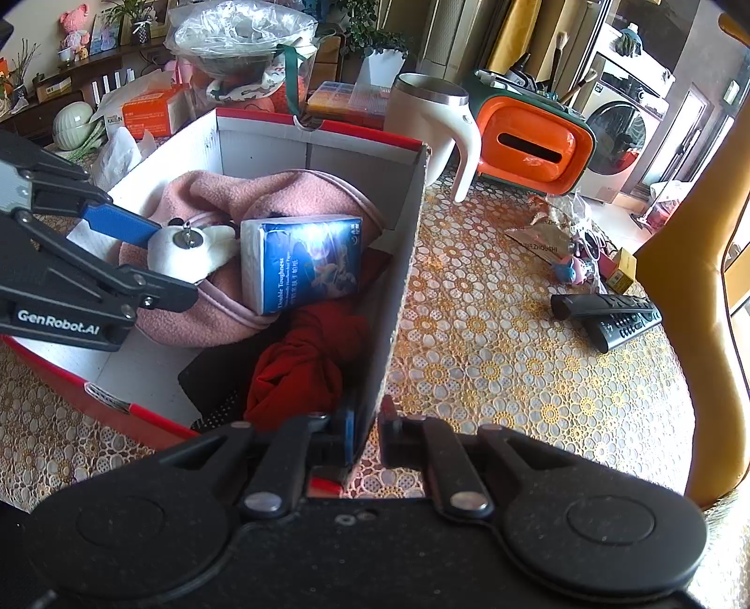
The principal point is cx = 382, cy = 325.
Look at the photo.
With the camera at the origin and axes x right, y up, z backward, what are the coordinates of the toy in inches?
(-3.9, 1.4, -6.7)
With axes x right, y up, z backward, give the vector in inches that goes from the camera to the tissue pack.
(-1.4, 1.2, -7.7)
